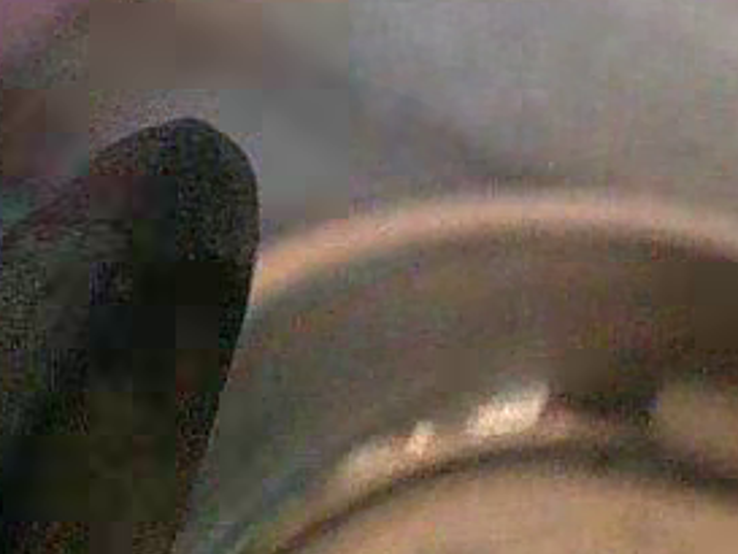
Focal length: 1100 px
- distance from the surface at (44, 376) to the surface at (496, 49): 13.6 cm.
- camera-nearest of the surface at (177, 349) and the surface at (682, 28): The surface at (177, 349).
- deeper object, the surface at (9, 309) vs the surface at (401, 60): The surface at (401, 60).
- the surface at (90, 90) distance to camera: 16.4 cm.
